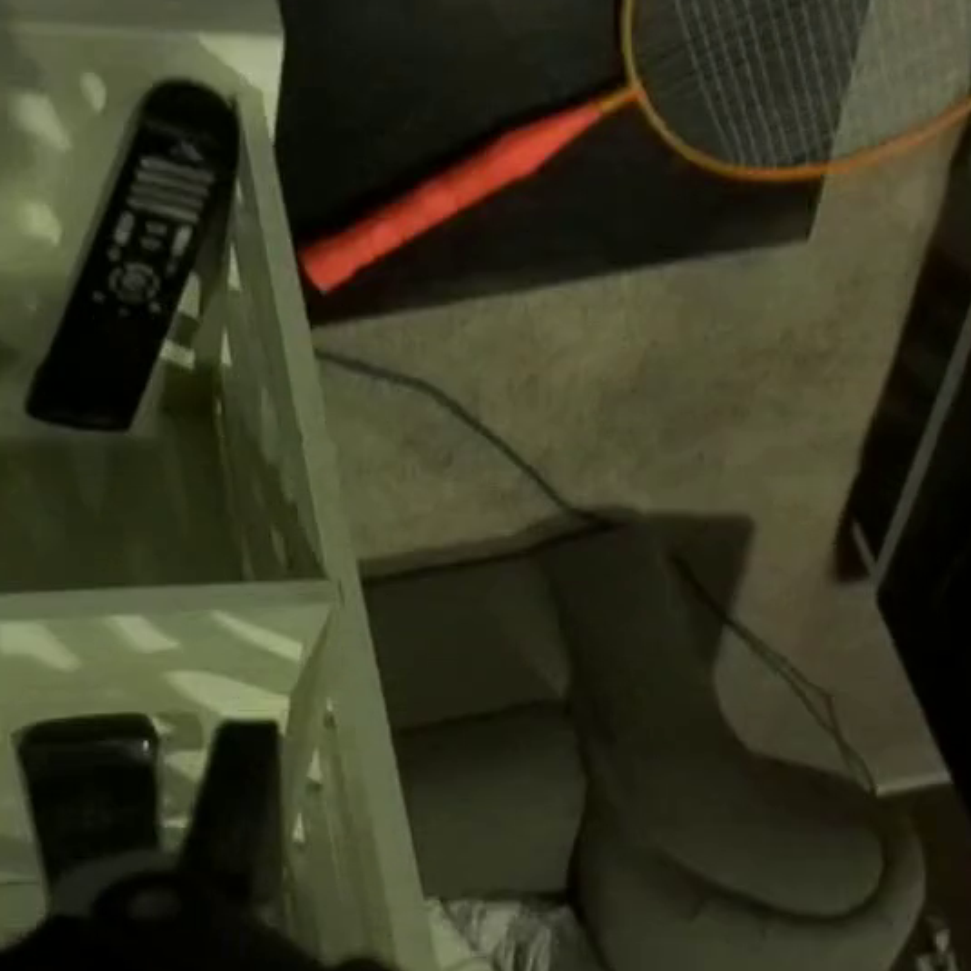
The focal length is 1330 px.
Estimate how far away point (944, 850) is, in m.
2.633
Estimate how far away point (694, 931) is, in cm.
154.6
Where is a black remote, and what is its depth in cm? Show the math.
Position in the image: (178, 166)
Edge pixels: (91, 241), (188, 279)
Size in pixels = √((188 − 91)² + (279 − 241)²) = 104 px
Real size ≈ 5.3 cm
Depth = focal length × real size ÷ size in pixels = 1330 × 5.3 ÷ 104 = 67.8 cm
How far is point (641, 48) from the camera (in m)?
0.766
